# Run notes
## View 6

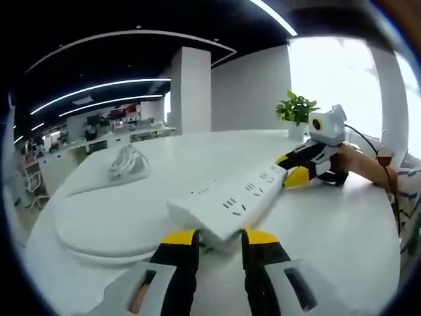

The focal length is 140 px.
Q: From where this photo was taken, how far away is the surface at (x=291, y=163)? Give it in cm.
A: 23.7 cm
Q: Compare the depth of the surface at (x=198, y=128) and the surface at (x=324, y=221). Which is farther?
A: the surface at (x=198, y=128)
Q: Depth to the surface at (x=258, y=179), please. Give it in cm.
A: 17.8 cm
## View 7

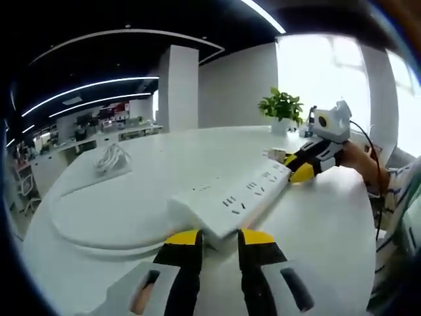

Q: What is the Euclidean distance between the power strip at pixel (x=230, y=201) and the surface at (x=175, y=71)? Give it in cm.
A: 302.2 cm
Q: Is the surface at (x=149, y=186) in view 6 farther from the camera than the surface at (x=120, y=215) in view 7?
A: yes
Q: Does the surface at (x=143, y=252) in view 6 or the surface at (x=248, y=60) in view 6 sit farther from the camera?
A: the surface at (x=248, y=60) in view 6
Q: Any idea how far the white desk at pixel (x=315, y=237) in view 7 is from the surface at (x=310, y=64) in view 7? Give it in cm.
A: 251.0 cm
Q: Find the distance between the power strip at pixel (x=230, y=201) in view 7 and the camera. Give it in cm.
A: 12.9 cm
